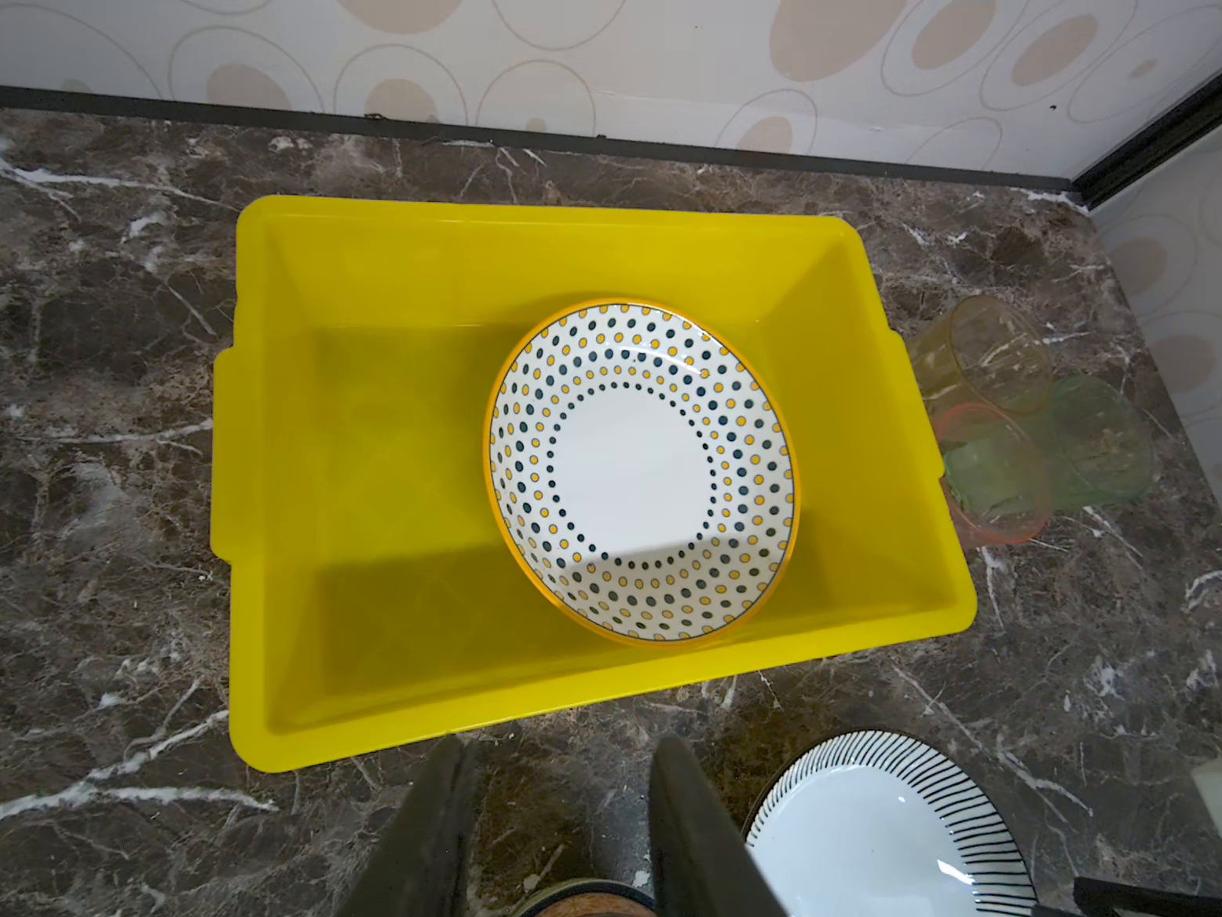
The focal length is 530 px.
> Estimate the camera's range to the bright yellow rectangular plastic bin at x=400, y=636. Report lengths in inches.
12 inches
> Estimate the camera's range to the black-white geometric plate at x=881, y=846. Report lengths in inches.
13 inches
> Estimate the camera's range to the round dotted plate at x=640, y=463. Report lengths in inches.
14 inches
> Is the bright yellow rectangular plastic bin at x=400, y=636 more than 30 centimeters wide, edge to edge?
nope
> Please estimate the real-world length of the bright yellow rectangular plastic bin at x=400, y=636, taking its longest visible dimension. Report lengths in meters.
0.38 meters
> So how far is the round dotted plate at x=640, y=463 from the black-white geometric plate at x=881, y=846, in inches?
10 inches
